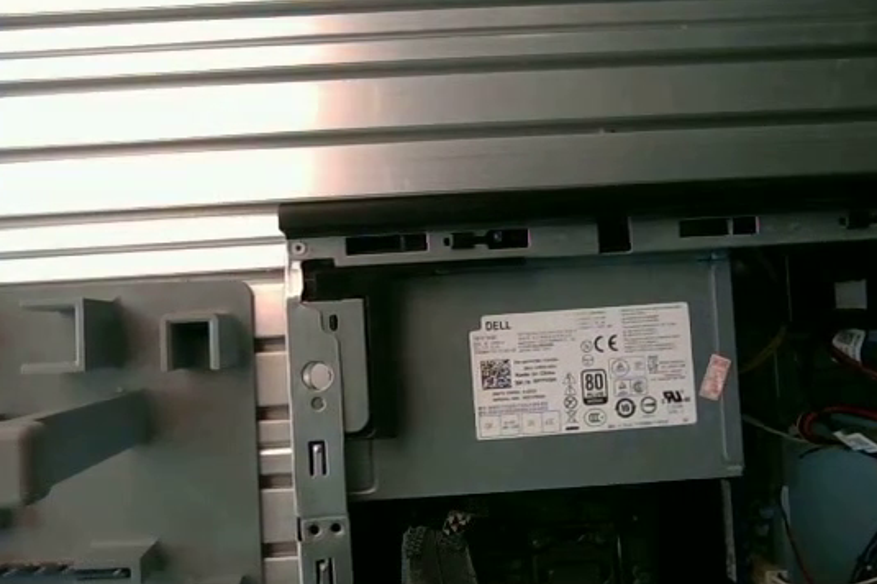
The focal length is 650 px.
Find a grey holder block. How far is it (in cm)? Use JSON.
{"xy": [9, 463], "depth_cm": 23.1}
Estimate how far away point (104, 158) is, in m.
0.381
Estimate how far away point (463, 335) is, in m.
0.223
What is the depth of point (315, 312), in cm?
21.0
